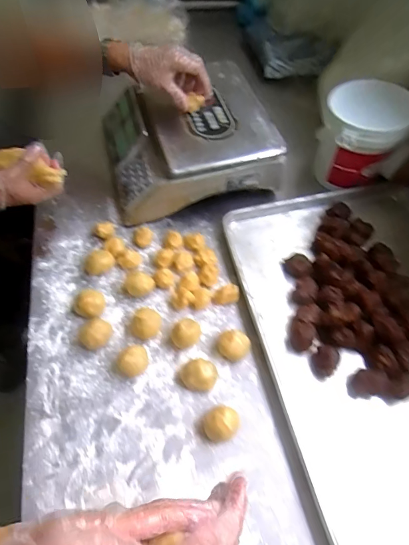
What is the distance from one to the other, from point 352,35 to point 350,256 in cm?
55.3

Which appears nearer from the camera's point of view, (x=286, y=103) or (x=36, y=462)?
(x=36, y=462)

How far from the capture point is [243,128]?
2.409ft

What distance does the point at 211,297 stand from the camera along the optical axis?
2.227 ft

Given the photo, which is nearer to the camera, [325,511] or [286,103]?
[325,511]

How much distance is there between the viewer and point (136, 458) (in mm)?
541

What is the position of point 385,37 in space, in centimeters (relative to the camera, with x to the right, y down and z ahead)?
(36.9, -48.1, 81.3)

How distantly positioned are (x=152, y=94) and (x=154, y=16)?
17.93 inches

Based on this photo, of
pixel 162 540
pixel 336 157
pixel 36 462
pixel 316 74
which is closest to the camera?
pixel 162 540

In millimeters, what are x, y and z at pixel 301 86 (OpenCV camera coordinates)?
(253, -488, 1029)

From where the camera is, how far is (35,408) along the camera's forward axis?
0.57 m

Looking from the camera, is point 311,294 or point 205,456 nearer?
point 205,456

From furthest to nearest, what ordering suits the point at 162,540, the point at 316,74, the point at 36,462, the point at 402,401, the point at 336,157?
1. the point at 316,74
2. the point at 336,157
3. the point at 402,401
4. the point at 36,462
5. the point at 162,540

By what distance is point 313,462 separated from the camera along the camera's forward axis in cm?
57.6

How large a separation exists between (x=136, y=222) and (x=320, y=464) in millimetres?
523

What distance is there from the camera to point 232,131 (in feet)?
2.41

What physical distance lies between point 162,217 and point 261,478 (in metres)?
0.49

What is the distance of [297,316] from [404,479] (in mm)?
271

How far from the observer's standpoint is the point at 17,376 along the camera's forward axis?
133.0 centimetres

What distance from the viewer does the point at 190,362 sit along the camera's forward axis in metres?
0.60

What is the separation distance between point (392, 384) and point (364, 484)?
14.9 cm

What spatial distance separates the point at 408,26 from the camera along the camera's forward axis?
30.00 inches

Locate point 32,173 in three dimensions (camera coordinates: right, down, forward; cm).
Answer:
(-29.8, -17.2, 64.8)
